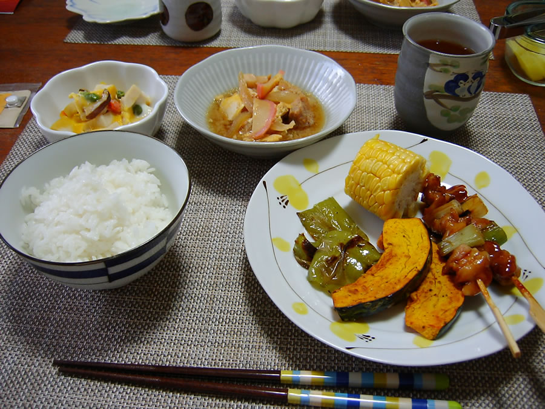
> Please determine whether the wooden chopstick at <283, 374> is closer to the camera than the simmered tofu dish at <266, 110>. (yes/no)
Yes
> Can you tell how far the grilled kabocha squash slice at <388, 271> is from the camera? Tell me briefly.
344 mm or so.
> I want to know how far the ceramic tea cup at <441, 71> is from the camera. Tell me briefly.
The ceramic tea cup at <441, 71> sits about 419 mm away.
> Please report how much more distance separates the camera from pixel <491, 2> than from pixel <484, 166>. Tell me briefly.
About 248 mm.
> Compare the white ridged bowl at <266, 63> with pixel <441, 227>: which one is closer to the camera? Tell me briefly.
It looks like pixel <441, 227> is nearer.
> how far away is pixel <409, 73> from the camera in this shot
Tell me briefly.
I'd say 440 mm.
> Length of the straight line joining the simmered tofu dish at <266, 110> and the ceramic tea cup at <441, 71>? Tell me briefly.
It comes to 142 mm.
